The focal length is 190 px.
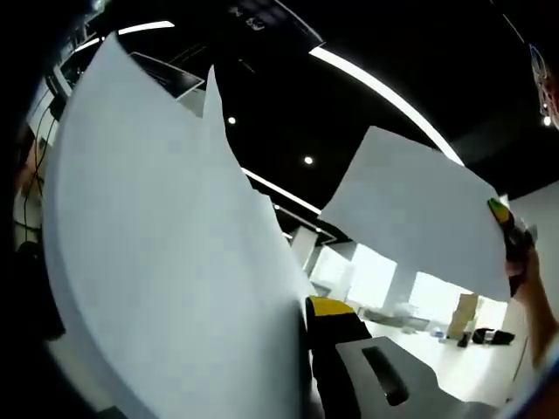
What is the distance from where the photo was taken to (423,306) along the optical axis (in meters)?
2.041

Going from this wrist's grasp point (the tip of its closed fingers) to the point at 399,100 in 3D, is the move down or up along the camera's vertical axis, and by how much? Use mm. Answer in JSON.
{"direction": "up", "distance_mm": 1089}

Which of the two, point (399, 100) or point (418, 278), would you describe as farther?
point (418, 278)

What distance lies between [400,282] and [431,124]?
2.700 metres

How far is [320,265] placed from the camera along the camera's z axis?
2047mm

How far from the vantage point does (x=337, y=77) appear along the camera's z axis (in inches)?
67.11

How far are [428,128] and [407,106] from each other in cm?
33.3

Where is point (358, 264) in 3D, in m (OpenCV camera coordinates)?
(1.602, 1.412, 4.400)

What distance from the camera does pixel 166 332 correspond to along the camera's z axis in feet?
0.222

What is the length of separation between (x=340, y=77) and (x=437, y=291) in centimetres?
321.7

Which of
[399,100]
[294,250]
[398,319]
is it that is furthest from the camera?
[294,250]

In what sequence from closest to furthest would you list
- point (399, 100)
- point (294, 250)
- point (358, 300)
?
point (399, 100), point (358, 300), point (294, 250)

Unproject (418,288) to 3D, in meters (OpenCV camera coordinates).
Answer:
(2.017, 1.292, 2.333)

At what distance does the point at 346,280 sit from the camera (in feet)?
7.927

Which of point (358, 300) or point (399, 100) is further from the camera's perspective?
point (358, 300)

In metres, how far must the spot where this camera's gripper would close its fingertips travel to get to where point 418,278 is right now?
3.318

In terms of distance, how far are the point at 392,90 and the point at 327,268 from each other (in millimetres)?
2084

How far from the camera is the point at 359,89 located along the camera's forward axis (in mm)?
1727

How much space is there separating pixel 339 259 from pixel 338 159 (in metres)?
1.623

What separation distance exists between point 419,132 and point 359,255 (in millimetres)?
3612

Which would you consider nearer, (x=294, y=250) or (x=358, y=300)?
(x=358, y=300)

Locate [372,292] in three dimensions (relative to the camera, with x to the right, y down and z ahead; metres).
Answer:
(1.593, 1.730, 3.331)

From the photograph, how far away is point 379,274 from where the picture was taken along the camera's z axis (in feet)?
11.376

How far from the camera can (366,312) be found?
275.9cm

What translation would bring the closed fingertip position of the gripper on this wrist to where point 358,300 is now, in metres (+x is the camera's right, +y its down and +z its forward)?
(1.380, 1.954, 3.427)

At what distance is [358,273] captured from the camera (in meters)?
4.171
